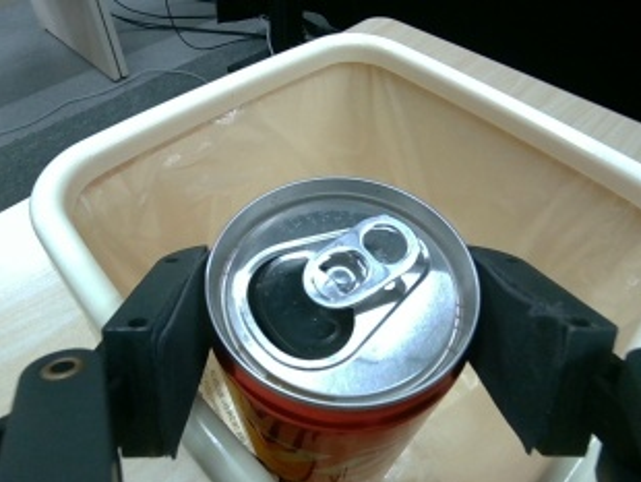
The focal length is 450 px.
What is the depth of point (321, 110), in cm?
20.2
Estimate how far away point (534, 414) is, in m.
0.08
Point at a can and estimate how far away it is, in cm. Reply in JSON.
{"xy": [342, 282], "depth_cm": 8.8}
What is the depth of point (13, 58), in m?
1.61
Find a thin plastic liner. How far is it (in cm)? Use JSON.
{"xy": [348, 123], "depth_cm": 21.2}
